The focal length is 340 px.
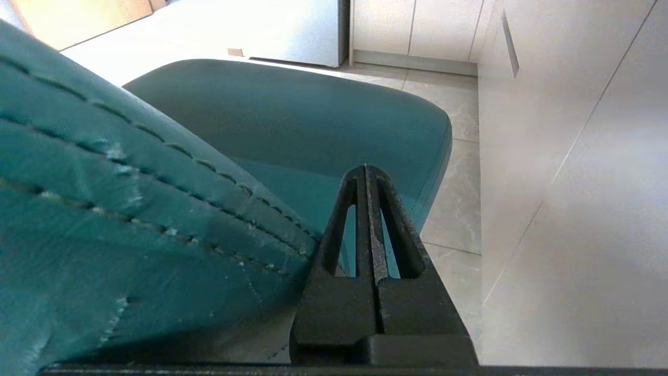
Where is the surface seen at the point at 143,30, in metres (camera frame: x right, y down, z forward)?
(-1.322, -1.105, 2.284)

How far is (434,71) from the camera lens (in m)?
1.749

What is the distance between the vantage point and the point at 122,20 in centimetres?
232.1

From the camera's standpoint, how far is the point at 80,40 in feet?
6.955

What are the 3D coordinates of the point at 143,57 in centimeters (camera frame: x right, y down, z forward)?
(-111.1, -76.8, 192.1)

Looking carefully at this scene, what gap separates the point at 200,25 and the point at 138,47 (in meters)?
0.445

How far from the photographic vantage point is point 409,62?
5.769ft

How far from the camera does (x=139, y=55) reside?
195.0 centimetres

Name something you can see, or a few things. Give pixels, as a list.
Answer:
- backrest [130,209]
- seat [313,115]

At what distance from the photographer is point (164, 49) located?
6.565 ft

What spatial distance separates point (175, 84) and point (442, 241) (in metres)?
0.795

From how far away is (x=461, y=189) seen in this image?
43.53 inches

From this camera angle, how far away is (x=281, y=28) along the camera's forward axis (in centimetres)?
181.2

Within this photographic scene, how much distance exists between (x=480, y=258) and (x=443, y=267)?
11.4cm
